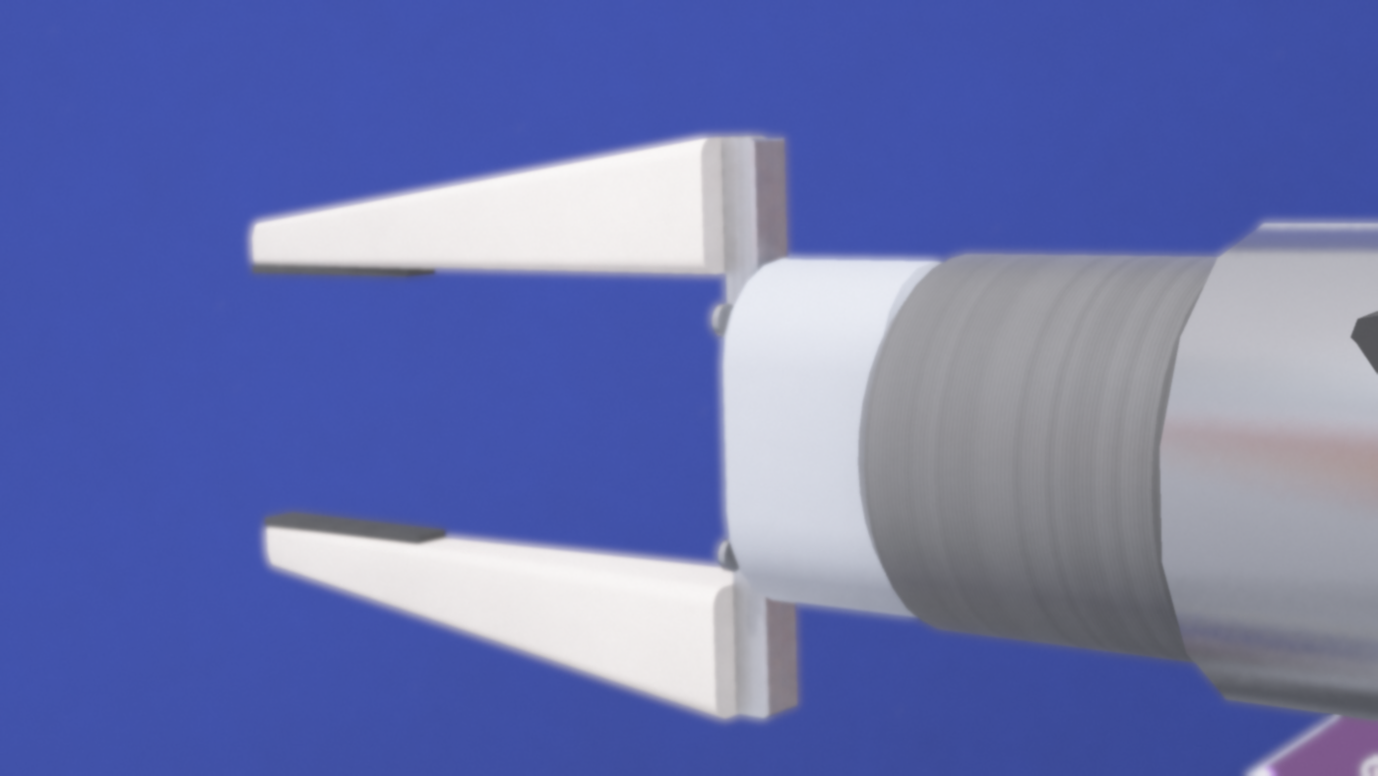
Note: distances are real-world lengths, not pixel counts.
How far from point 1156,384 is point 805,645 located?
110.0 centimetres

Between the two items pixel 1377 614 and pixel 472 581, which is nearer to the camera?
pixel 1377 614

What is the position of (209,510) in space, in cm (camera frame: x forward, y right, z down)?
(138.8, -29.0, 7.4)

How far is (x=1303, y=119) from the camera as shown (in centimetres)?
144.2

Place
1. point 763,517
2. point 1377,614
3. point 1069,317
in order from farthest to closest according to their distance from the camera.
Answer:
point 763,517 → point 1069,317 → point 1377,614

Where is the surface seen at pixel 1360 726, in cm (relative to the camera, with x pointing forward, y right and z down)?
(72.5, 21.2, 10.7)

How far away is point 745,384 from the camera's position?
323 millimetres

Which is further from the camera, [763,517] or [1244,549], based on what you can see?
[763,517]

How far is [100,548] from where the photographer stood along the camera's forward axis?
4.539 ft

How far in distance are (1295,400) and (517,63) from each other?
122.6 cm

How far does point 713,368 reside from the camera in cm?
140.7

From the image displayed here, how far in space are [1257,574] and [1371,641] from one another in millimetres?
14

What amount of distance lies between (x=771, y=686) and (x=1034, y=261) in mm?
79

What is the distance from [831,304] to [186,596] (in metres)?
1.114

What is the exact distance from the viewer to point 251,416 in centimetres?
140.2

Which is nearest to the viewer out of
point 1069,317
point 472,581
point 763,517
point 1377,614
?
point 1377,614

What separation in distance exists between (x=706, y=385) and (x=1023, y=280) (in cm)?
110.6

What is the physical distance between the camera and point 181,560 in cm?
138.1

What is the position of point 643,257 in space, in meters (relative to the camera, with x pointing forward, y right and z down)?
(0.341, -0.007, -0.019)

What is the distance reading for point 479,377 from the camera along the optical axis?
140.7cm

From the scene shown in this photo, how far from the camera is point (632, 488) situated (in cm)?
138.9

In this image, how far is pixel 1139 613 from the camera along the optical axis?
28.3 cm

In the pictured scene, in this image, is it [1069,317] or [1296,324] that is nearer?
[1296,324]
